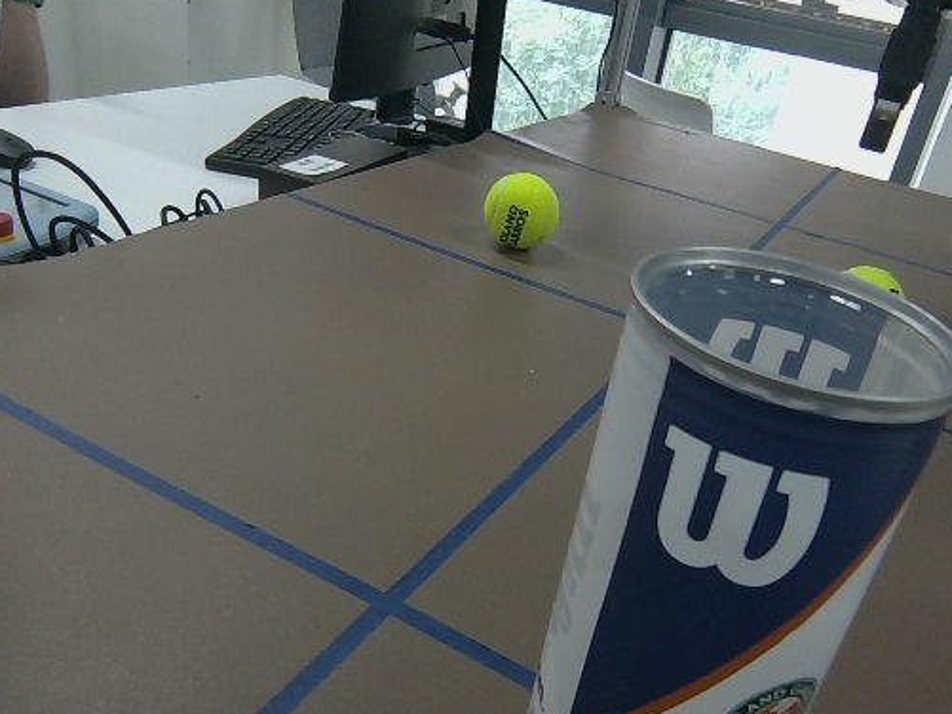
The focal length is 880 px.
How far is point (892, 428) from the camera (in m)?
0.17
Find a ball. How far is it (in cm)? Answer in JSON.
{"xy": [521, 202], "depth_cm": 78.6}
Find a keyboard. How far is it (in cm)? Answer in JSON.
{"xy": [301, 124], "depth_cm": 139.0}
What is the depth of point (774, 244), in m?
0.95
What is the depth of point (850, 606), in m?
0.20
